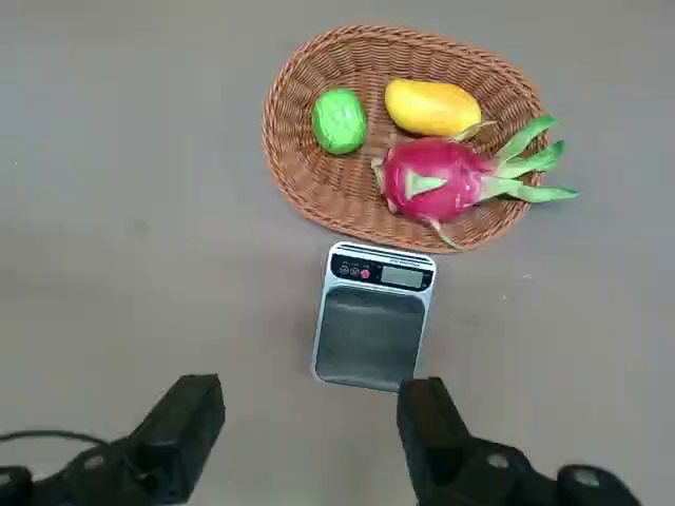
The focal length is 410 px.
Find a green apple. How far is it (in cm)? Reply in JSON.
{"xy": [339, 119], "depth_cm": 47.3}
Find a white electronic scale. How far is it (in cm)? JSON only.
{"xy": [372, 317], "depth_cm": 56.5}
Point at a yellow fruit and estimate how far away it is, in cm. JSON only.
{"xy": [430, 106], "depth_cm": 47.8}
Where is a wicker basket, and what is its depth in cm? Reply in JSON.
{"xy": [306, 179], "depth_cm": 54.2}
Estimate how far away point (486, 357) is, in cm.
59.4
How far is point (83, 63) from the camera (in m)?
0.549
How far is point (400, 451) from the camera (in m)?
0.624
